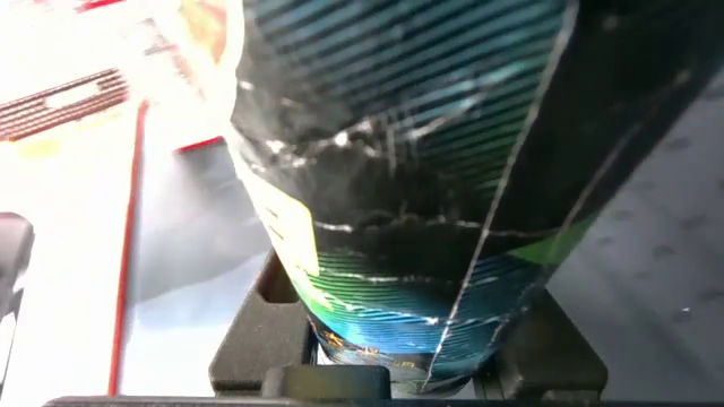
Is the spot at (141, 204) more than 20 centimetres from where the picture was taken? Return a boolean. -> true
Please give distance of the spot at (177, 100) from the spot at (153, 258). -> 12.7 centimetres
Based on this photo, what's the distance between the spot at (589, 329) and the spot at (141, 204)? -> 33.6 centimetres
depth of the spot at (135, 216) -> 29.9 centimetres
What's the distance from my viewpoint to the spot at (589, 329)? -> 21.1 centimetres
Could you estimate how much farther the spot at (177, 100) is from the camera than the spot at (152, 44)? -> 3.9 centimetres
Estimate the camera's range to the spot at (153, 258). -> 27.1 centimetres
